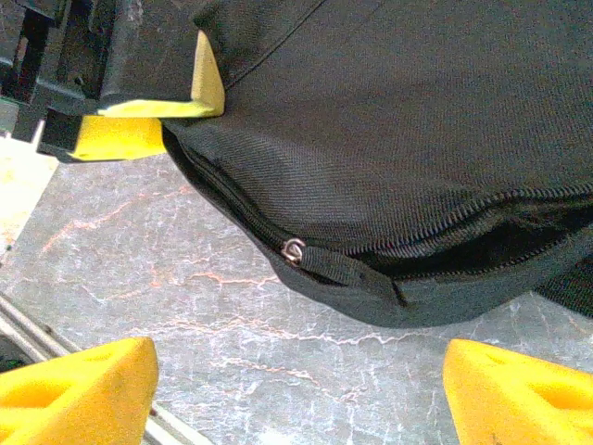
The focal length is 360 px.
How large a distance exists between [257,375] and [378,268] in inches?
6.68

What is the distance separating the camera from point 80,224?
1.537ft

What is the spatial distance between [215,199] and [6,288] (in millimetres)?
501

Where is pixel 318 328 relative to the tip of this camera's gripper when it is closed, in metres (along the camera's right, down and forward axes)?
(0.012, 0.040, 0.156)

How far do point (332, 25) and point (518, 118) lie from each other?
0.118 meters

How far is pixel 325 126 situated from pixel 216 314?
0.647 feet

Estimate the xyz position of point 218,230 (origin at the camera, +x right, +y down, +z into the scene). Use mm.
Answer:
(-76, 10, 335)

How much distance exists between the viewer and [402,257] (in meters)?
0.124

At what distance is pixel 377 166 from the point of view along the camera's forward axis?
0.138 m

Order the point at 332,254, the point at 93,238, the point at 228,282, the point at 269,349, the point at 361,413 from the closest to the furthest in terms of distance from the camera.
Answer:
1. the point at 332,254
2. the point at 361,413
3. the point at 269,349
4. the point at 228,282
5. the point at 93,238

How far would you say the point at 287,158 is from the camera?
149mm

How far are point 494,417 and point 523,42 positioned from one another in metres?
0.148

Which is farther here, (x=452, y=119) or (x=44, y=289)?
(x=44, y=289)

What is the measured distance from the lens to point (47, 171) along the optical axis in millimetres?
599

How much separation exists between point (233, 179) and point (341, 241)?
0.229 feet

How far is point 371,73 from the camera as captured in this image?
179 millimetres

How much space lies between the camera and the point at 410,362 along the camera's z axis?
21.2cm

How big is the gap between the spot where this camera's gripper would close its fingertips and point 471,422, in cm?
4.2

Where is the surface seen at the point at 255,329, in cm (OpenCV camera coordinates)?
(-3.4, 8.3, 27.4)

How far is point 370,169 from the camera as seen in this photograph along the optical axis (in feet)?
0.448

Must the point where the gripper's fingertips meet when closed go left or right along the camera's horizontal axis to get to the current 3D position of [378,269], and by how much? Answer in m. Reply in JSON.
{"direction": "right", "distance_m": 0.028}

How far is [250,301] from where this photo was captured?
0.285 metres

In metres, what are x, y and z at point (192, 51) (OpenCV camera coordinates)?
(-0.049, -0.077, 0.165)

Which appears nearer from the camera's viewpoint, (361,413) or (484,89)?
(484,89)

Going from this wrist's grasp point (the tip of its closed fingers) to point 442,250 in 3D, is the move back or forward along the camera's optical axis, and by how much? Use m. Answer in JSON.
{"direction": "forward", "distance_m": 0.029}

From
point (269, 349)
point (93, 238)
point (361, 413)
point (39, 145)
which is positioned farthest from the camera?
point (93, 238)

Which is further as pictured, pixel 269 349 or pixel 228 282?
pixel 228 282
